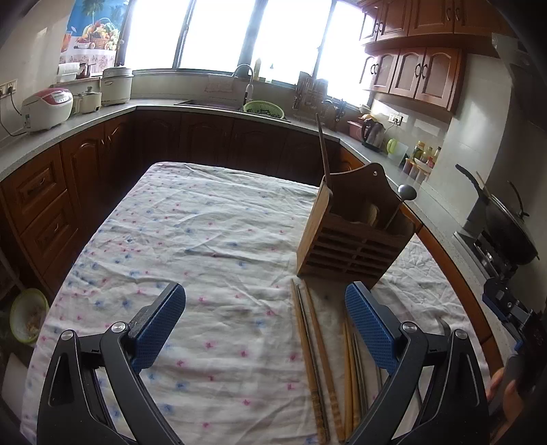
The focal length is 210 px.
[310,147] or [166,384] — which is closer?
[166,384]

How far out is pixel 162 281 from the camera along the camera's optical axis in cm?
24.7

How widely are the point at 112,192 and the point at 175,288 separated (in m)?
1.379

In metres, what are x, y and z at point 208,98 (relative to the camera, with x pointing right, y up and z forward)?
(-0.477, 1.088, 1.547)

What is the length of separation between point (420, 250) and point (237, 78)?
1.765 metres

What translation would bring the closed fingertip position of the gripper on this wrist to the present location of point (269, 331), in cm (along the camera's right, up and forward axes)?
(0.8, -9.2, 10.0)

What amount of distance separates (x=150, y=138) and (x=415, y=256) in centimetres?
156.4

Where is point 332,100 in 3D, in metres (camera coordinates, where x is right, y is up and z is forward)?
(0.588, 1.057, 1.503)

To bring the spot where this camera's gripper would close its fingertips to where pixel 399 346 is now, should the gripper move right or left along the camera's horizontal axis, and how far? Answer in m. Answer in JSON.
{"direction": "right", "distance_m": 0.053}

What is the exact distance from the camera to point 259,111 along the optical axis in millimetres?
1428

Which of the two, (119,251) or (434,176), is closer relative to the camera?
(119,251)

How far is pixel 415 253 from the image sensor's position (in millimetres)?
443

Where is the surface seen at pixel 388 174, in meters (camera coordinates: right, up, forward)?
(0.583, 0.234, 0.840)

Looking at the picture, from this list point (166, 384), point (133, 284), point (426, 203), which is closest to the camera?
point (166, 384)

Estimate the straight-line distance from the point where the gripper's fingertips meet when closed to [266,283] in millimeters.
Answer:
166

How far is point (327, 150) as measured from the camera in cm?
131.4

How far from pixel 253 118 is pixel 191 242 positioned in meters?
1.123

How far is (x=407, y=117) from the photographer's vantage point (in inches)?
48.50

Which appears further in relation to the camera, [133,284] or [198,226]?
[198,226]

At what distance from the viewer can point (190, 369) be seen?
0.557 ft

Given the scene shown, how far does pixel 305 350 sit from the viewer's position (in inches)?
8.46

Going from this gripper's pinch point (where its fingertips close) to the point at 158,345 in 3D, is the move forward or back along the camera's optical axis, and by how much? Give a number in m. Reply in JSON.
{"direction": "back", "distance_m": 0.056}

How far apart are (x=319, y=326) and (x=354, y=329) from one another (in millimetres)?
57

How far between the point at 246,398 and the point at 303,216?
0.366 metres

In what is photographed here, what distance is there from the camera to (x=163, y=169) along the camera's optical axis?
1.617 feet

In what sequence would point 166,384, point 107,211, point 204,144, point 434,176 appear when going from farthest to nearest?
1. point 204,144
2. point 107,211
3. point 434,176
4. point 166,384

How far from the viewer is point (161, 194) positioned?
0.404 meters
